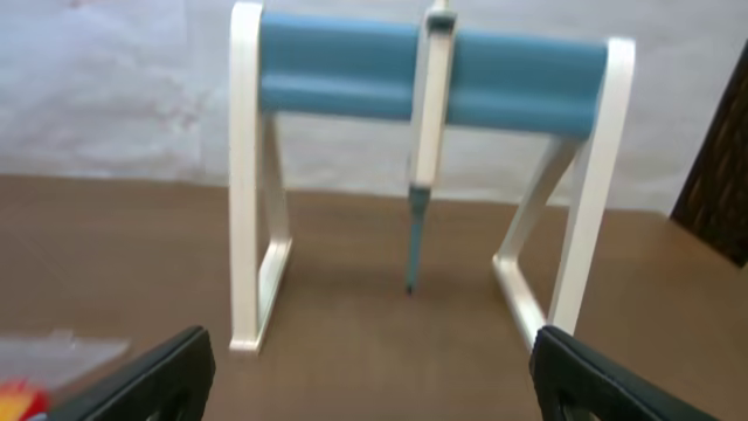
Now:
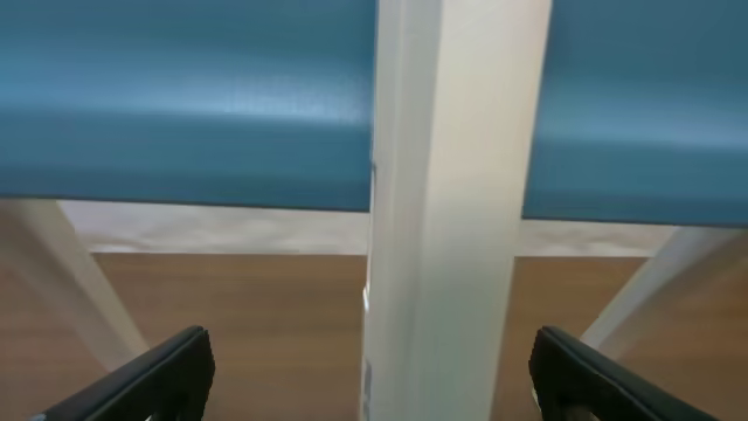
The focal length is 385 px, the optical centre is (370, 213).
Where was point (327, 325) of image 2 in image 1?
[375, 225]
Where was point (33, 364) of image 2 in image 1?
[211, 230]
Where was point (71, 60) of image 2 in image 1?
[328, 69]
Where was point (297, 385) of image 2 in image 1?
[360, 249]
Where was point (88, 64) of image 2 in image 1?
[333, 70]
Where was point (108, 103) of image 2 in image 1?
[337, 83]
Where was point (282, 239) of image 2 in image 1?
[344, 176]
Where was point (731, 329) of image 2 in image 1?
[638, 245]
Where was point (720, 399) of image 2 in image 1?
[611, 274]
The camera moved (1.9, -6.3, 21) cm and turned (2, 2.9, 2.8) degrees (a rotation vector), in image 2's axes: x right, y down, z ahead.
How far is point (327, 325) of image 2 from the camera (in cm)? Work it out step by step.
Same point in image 1: (375, 225)
Lens distortion: small
Corrected for the turn = (375, 225) rotated by (-2, -2.9, -2.8) degrees = (356, 239)
Shift in y = 239 - 325 = -86 px
Pixels from centre = 239 - 213 = 26 px
Depth = (focal length * move down - pixels from centre * move ahead) / shift = (385 * (-6.3) - 26 * 21) / (-86) = (-2425.5 - 546) / (-86) = -2971.5 / (-86) = 34.6 cm
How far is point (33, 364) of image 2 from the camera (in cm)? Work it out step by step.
Same point in image 1: (211, 230)
Lens distortion: small
Corrected for the turn = (211, 230) rotated by (-2, -2.9, -2.8) degrees = (189, 252)
Shift in x = 189 - 33 = 156 px
Pixels from centre = 189 - 370 = -181 px
Depth = (focal length * move right - pixels from centre * move ahead) / shift = (385 * 1.9 - (-181) * 21) / 156 = (731.5 - (-3801)) / 156 = 4532.5 / 156 = 29.1 cm
